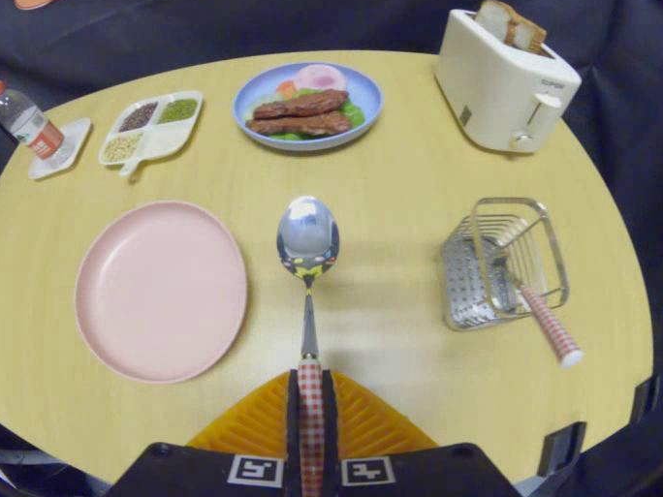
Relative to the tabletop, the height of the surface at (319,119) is 3.5 centimetres.
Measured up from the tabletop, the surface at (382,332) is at 0.0 centimetres.
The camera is 29.8 centimetres above the tabletop.
